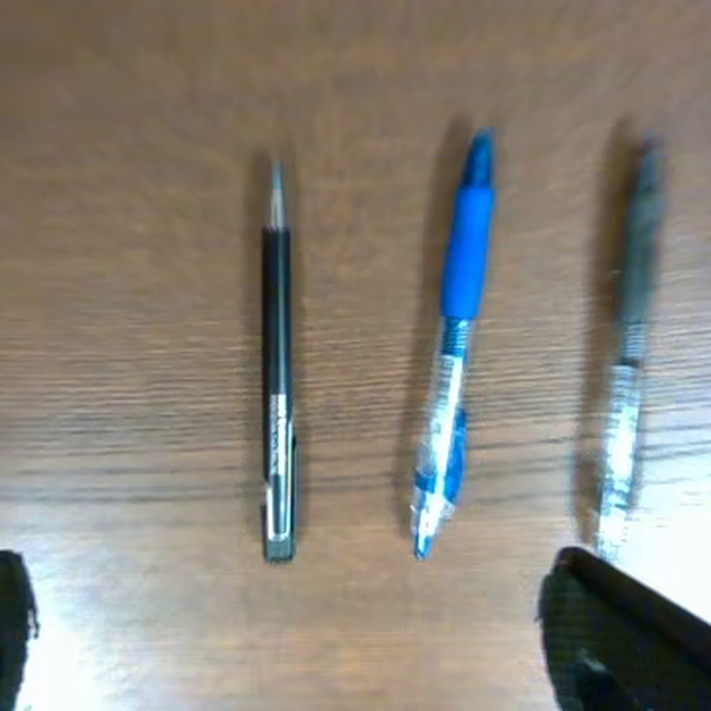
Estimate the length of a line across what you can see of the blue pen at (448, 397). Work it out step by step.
True span ≈ 14.7 cm
Edge pixels: (429, 554), (482, 129)
Span in the image = √((482 − 429)² + (554 − 129)²) = 428 px
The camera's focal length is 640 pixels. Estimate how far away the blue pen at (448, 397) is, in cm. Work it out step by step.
Depth = focal length × true span ÷ span in the image = 640 × 14.7 ÷ 428 = 22.0 cm
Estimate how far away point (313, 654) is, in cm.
25.1
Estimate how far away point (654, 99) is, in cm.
19.4
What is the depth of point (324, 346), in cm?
21.9
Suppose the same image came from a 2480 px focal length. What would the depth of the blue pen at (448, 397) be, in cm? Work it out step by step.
Depth = focal length × true span ÷ span in the image = 2480 × 14.7 ÷ 428 = 85.2 cm
